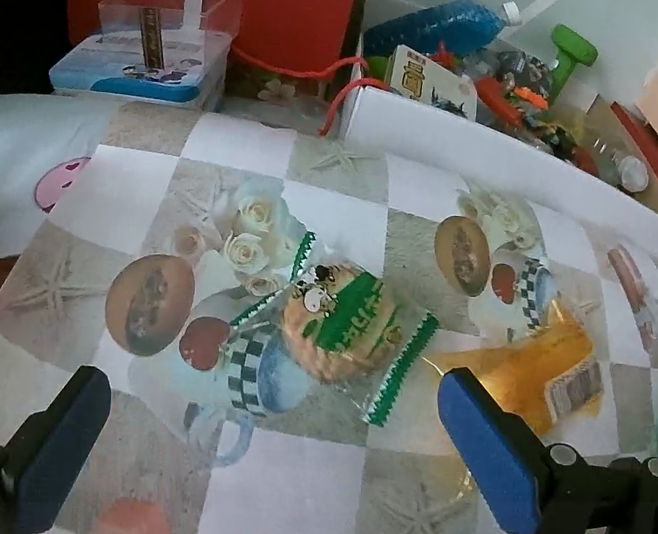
Euclidean the spot at pixel (275,381)–the checked tablecloth near (293,499) ... 5 centimetres
the spot at pixel (333,453) distance from the spot at pixel (136,306) ... 11 centimetres
the checked tablecloth near (293,499) z-depth ... 14 centimetres
camera depth of the spot at pixel (136,306) ... 17 centimetres
the spot at pixel (333,453) depth estimate ... 16 centimetres
